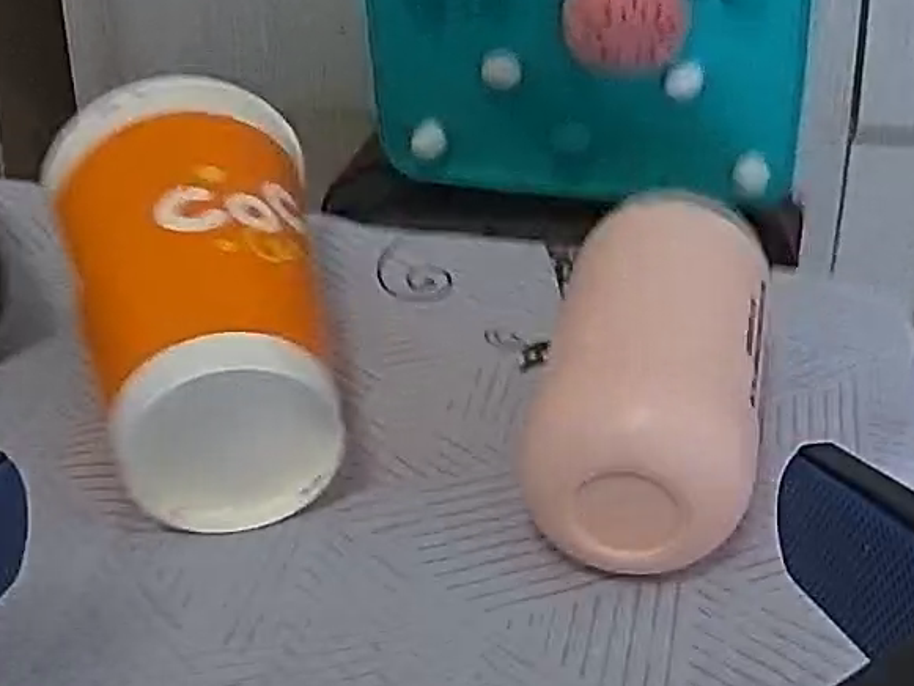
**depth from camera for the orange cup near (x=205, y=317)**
Roughly 29.2cm

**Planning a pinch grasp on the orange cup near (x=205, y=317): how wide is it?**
Roughly 6.8cm

